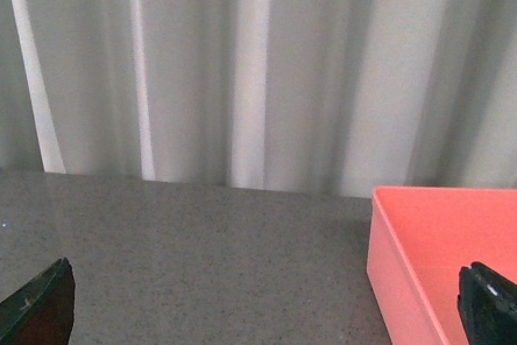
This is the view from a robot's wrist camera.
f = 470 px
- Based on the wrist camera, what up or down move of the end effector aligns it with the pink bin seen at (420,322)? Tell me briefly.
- A correction of 21.2 cm down.
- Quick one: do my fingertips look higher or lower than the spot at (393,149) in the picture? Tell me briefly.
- In the picture, the fingertips appear lower than the spot at (393,149).
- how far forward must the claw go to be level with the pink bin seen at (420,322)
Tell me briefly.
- Approx. 17.6 cm.
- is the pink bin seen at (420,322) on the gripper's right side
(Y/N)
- Y.
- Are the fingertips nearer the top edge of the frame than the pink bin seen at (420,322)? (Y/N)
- Y.
